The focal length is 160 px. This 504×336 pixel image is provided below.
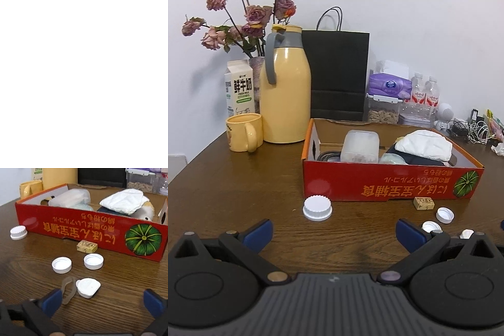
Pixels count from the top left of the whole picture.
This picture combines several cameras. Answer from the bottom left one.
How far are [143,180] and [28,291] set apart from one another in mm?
507

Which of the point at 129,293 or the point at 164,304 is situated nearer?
the point at 164,304

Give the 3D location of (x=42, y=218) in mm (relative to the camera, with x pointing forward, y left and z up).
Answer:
(306, 87, 68)

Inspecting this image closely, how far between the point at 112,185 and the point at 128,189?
0.926 ft

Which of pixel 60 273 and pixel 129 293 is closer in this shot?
pixel 129 293

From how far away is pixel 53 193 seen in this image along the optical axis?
435 mm

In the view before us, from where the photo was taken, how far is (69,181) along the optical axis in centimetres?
53.4

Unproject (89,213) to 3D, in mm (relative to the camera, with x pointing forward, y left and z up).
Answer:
(250, -8, 63)

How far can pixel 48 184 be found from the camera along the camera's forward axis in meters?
0.535

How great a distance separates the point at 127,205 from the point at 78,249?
0.120m

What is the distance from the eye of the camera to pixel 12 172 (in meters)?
0.908

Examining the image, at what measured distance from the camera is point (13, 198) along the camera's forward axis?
1.019 metres

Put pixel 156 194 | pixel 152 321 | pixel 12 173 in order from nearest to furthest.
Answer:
pixel 152 321 < pixel 156 194 < pixel 12 173

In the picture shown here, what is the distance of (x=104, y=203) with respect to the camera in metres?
0.321

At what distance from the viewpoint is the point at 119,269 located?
233 mm

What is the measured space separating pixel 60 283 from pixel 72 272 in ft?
0.090

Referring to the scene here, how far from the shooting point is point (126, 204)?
0.888 feet

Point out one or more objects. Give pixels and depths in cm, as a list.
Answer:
- white teardrop lid (88, 287): 19.4 cm
- plush toy (145, 211): 30.4 cm
- small tan block (86, 246): 27.0 cm
- large ridged white lid (18, 232): 32.1 cm
- red cardboard box (94, 230): 26.5 cm
